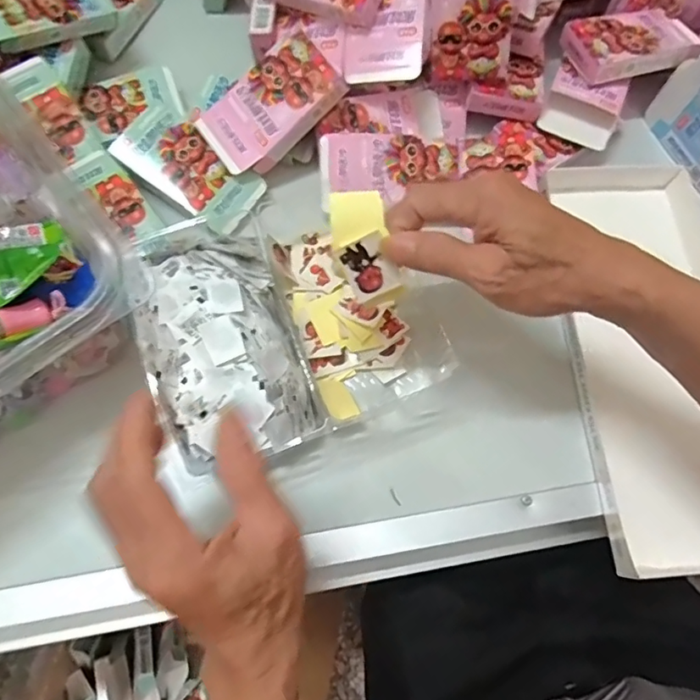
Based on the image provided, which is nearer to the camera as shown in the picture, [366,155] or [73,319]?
[73,319]

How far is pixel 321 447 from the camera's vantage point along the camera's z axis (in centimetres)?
41.8

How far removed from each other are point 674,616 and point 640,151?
448 millimetres

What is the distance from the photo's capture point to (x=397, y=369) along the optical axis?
43.0 centimetres

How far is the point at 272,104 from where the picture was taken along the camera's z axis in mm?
445

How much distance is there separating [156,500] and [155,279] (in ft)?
0.647

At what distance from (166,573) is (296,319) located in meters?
0.230

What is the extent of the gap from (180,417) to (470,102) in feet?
1.232

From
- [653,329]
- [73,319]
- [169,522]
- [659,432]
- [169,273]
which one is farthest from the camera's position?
[659,432]

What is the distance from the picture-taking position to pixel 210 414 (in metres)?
0.360

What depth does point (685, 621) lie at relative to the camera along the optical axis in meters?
0.487

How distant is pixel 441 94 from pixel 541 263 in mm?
293

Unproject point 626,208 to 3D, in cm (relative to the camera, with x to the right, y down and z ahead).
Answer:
(29.1, -14.9, 56.2)

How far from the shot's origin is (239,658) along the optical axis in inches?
10.55

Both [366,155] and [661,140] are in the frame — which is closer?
[366,155]

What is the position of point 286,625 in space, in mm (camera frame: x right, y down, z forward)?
(-33, 141, 273)

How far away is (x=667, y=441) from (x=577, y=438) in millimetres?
77

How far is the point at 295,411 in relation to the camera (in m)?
0.375

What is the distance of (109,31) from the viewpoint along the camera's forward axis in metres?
0.505

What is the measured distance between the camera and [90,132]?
44.6cm

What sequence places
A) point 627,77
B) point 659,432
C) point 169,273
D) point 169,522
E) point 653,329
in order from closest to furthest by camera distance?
point 169,522 < point 653,329 < point 169,273 < point 659,432 < point 627,77

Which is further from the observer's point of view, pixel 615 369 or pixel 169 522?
pixel 615 369

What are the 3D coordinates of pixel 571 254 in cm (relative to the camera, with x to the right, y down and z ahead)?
(11.5, -5.0, 27.8)
